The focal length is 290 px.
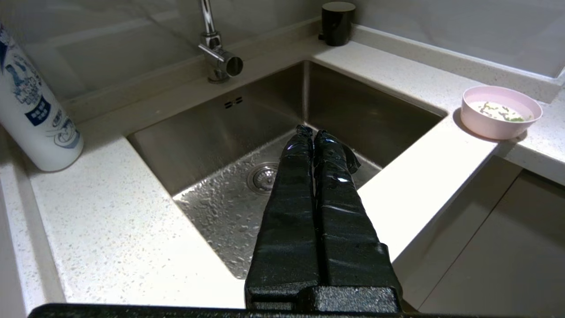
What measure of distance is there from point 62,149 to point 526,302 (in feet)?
3.190

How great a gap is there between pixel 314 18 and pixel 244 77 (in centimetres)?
31.9

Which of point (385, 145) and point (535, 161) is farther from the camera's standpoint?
point (385, 145)

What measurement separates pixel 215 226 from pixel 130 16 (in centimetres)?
44.3

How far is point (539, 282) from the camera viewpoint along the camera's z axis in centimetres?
59.7

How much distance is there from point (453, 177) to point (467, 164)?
3.7 centimetres

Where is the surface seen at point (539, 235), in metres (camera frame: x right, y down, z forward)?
(0.487, 0.136, 0.545)

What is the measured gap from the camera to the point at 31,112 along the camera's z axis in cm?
40.1

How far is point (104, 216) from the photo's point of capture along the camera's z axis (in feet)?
1.283

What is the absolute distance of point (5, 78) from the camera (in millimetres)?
372

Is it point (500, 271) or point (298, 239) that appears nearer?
point (298, 239)

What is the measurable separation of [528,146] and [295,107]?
52.7cm

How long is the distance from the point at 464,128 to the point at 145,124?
1.874 feet

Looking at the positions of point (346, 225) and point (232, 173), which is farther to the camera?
point (232, 173)

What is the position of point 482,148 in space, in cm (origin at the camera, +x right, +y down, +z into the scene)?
(30.5, -2.3, 44.0)

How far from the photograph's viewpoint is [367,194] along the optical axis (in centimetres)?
38.6

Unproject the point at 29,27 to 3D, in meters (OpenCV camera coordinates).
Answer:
(-0.409, -0.219, 0.456)

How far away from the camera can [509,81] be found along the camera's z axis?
1.902 feet

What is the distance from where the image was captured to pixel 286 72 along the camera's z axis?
0.727 metres

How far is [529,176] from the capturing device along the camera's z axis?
0.499 m

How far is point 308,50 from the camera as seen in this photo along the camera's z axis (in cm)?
76.6

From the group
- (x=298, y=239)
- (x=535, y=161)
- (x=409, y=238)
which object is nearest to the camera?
(x=298, y=239)

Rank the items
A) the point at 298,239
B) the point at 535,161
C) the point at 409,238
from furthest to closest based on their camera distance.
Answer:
the point at 535,161 → the point at 409,238 → the point at 298,239
